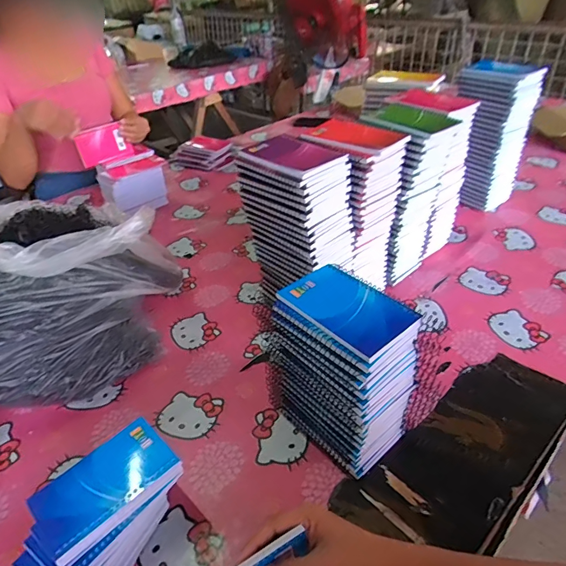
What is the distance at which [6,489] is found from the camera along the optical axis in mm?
526

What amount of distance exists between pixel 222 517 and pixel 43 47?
118.0cm

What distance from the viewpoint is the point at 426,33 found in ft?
6.31

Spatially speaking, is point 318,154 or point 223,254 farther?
point 223,254

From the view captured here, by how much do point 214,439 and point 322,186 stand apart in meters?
0.36

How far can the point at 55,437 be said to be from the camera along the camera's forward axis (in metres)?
0.58

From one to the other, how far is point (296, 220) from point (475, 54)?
189.8 cm

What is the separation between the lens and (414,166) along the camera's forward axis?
630mm

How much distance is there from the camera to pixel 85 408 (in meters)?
0.62

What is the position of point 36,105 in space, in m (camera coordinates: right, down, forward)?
(-0.548, -0.396, 0.945)

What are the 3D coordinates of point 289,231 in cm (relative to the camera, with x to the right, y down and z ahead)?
(0.9, -7.1, 58.2)

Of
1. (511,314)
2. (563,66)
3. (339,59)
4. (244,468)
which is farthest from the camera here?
(339,59)

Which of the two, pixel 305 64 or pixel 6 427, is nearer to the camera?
pixel 6 427

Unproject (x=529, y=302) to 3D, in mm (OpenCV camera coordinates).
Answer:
(436, 35, 752)

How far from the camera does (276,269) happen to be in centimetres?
66.4

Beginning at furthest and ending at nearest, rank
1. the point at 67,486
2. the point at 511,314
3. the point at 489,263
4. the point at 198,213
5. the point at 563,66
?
the point at 563,66 > the point at 198,213 > the point at 489,263 > the point at 511,314 > the point at 67,486

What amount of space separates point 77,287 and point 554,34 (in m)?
1.87

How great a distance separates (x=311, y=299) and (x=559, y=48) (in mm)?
1835

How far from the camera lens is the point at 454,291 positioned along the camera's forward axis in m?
0.78

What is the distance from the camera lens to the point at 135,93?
2.34 meters

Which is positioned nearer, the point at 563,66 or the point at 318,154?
the point at 318,154

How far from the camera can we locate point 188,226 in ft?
3.39

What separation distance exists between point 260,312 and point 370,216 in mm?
249
